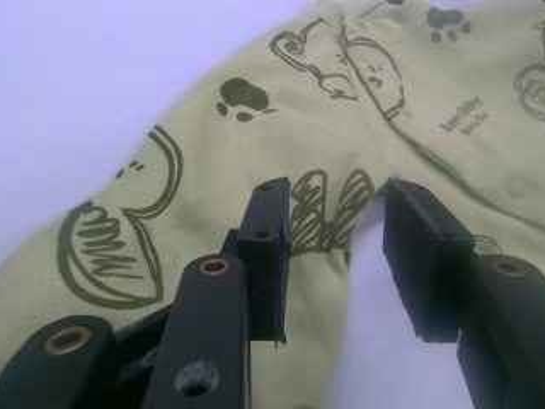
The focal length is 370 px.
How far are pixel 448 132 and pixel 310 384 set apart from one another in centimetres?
13.8

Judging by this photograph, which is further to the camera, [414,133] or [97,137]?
[414,133]

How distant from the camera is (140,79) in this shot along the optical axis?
0.17 metres

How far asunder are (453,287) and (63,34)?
18.9 centimetres

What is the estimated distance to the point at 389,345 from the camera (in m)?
0.12

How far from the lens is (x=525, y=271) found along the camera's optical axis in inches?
2.58

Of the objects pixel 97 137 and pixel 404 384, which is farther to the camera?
pixel 97 137

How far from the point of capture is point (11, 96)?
0.15m

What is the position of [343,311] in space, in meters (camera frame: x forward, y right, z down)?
(0.115, 0.022, 0.034)

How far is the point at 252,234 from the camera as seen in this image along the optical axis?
0.08m

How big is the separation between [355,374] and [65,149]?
0.413 feet

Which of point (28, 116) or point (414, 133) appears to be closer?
point (28, 116)

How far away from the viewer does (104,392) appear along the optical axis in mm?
56

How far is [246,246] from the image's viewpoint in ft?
0.25

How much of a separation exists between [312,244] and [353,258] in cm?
1.6

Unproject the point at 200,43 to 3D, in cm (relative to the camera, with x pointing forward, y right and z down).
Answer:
(19.1, -3.6, -8.2)

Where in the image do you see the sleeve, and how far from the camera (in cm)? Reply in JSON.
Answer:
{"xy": [159, 247], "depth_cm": 10.6}

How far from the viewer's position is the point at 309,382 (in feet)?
0.33
